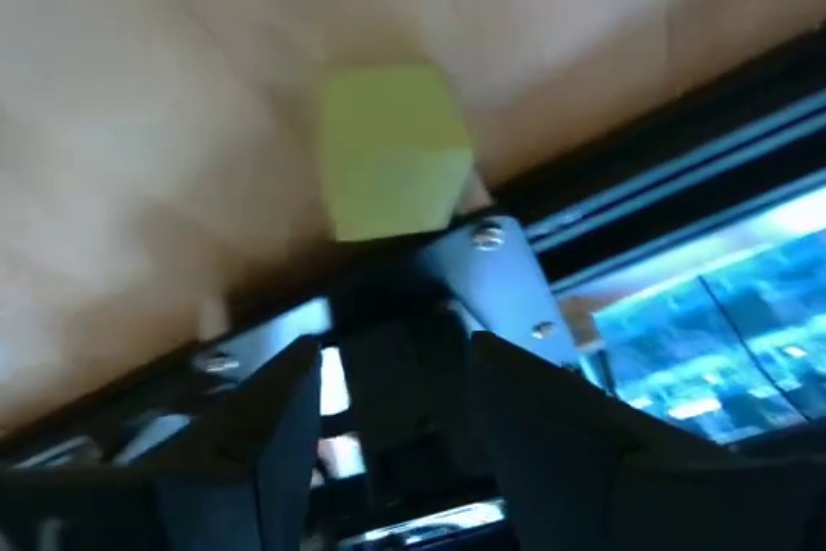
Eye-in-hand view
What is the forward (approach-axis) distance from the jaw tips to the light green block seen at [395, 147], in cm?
1.4 centimeters
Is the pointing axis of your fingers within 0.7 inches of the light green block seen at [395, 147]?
no
